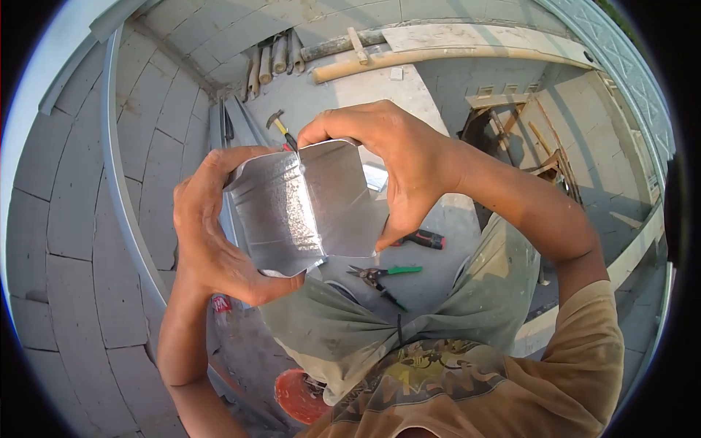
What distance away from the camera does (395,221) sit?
161 mm

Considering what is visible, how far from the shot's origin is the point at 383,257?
2.307 ft

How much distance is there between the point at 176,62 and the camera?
2.424ft

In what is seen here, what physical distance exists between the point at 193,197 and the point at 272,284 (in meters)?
0.079

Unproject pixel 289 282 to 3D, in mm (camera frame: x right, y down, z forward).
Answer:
(-36, 49, 151)

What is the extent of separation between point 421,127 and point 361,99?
796 millimetres

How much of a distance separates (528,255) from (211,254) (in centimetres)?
41.8

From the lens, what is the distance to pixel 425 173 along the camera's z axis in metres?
0.139

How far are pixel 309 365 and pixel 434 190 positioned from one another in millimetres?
377

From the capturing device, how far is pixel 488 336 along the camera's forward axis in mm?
286

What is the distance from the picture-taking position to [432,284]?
63.4 cm

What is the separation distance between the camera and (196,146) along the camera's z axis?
92.8cm

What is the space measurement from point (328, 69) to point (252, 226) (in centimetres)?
92.5

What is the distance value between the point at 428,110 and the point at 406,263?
1.936 feet

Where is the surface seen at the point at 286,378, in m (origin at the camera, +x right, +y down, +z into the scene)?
(-0.181, 0.555, 0.585)

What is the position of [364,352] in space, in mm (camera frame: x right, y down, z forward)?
(45, 258, 353)

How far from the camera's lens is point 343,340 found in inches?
13.55

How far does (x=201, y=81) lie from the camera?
37.57 inches
